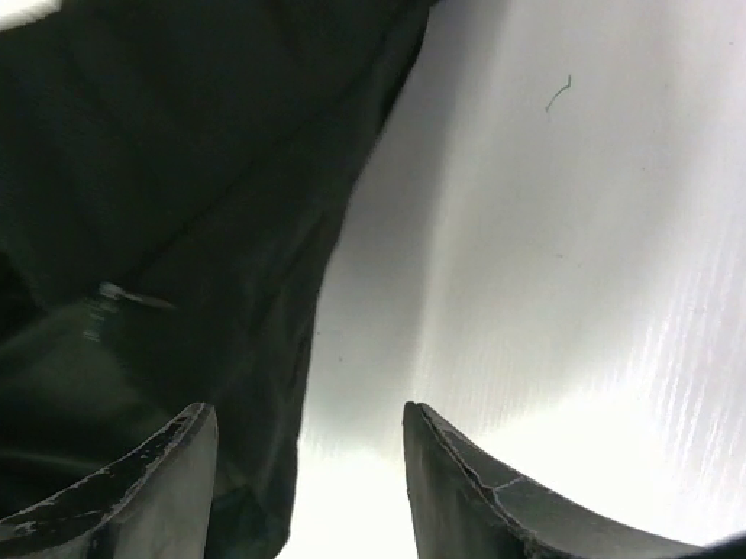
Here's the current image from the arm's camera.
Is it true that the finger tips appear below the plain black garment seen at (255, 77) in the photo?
yes
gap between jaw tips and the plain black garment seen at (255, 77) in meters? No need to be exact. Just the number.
0.11
